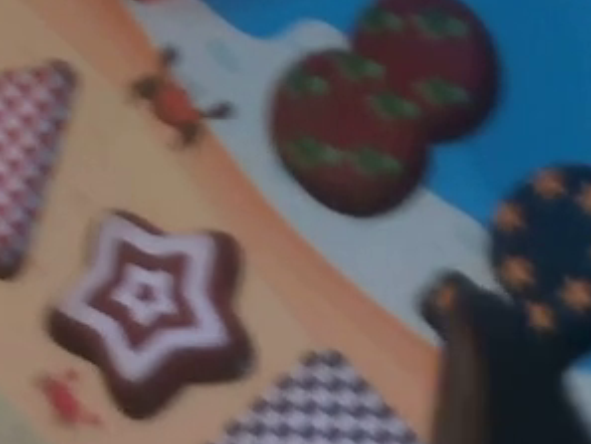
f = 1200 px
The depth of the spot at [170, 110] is 206 mm.
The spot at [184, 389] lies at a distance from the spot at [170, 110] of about 50 mm.
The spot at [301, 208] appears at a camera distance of 212 mm.
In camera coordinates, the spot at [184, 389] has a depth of 215 mm.
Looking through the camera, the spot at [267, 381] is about 217 mm away.
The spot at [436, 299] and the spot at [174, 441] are 53 mm apart.
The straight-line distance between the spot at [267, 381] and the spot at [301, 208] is 32 mm.
